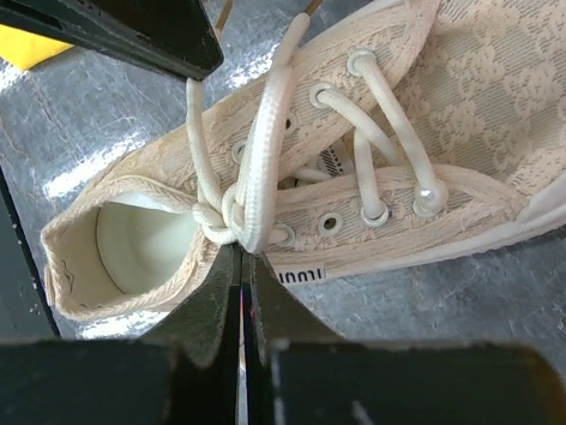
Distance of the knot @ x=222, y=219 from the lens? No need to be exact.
14 cm.
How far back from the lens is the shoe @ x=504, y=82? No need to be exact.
15 cm.
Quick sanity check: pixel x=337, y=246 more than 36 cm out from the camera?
No.
